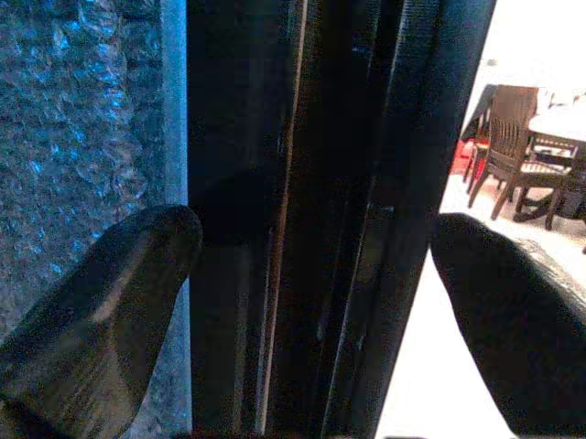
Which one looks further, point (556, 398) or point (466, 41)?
point (466, 41)

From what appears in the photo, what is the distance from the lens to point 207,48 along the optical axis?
88mm

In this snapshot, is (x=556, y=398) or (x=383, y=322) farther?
(x=383, y=322)

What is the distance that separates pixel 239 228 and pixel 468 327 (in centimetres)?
6.5

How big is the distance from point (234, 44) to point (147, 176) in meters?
0.043

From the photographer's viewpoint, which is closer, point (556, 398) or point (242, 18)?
point (556, 398)

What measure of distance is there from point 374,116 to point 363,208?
0.028 m

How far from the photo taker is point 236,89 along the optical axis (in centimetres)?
9.2

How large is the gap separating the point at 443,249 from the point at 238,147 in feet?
0.203

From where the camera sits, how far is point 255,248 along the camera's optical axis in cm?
11.2

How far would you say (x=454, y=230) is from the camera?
9.7 cm

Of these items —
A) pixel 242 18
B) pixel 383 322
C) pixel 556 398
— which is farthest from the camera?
pixel 383 322

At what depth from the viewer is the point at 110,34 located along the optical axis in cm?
8.8

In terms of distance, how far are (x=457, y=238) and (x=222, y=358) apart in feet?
0.296

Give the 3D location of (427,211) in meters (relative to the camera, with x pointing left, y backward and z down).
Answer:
(-0.038, -0.104, -0.001)

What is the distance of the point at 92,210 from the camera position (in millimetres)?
110

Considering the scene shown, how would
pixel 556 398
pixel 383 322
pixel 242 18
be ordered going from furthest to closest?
pixel 383 322, pixel 242 18, pixel 556 398

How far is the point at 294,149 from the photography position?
0.340 ft

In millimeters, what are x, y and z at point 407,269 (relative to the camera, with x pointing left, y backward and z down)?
(-35, -114, 16)

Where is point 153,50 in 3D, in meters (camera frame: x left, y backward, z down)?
(0.035, -0.092, -0.041)

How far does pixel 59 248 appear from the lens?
0.390ft

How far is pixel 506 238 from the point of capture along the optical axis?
0.261 ft

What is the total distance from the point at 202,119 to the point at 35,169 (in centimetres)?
5.4
